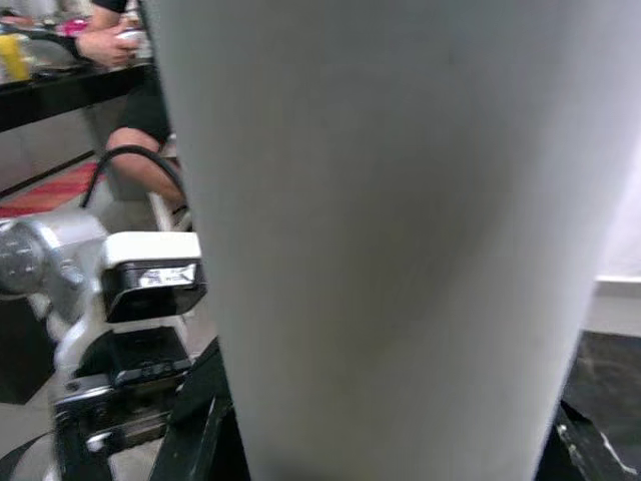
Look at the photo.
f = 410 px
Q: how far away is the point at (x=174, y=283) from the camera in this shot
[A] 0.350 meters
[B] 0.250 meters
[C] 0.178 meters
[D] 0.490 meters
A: C
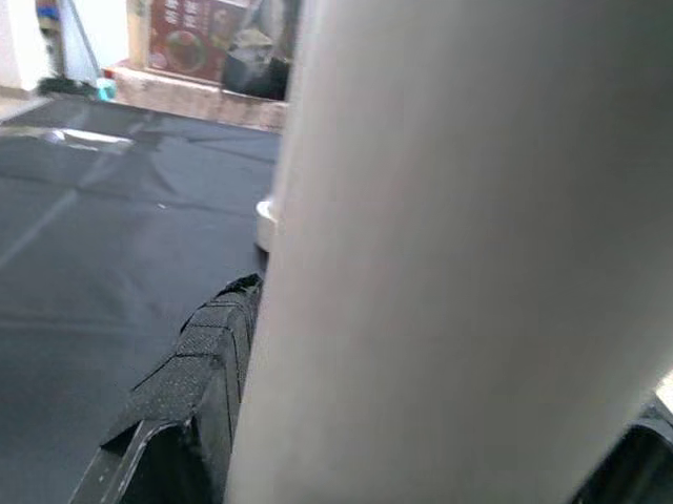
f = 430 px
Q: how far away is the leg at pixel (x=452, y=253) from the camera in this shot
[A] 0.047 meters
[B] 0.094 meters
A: A
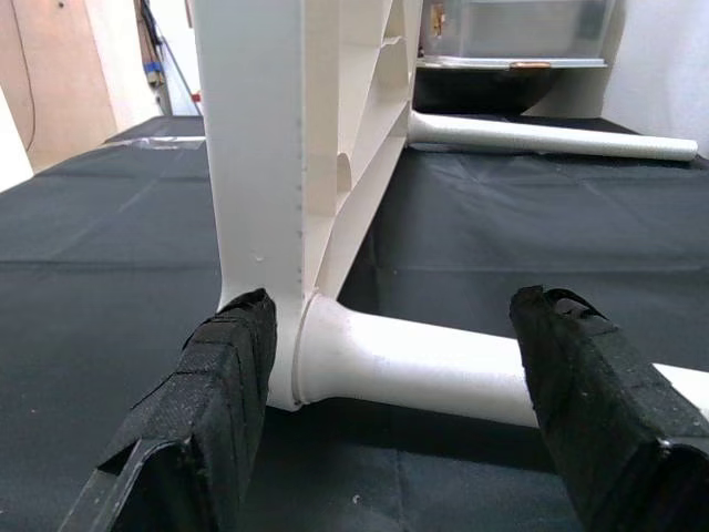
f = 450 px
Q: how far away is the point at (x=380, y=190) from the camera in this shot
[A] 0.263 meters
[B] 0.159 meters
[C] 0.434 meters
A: C
